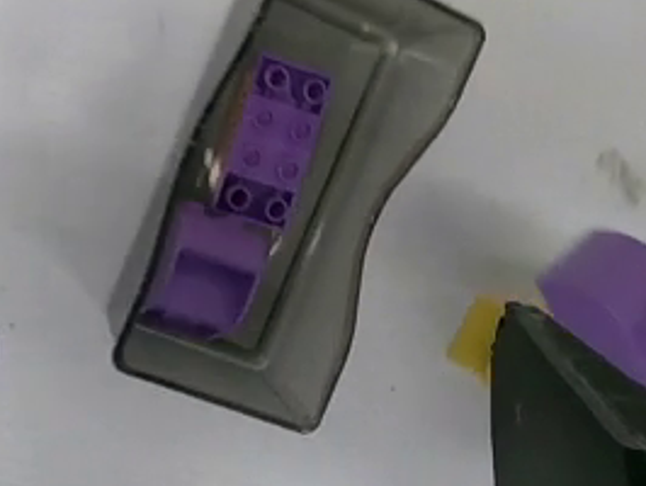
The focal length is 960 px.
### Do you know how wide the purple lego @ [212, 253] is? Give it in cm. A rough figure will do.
4 centimetres

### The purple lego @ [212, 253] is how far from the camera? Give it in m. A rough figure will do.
0.34 metres

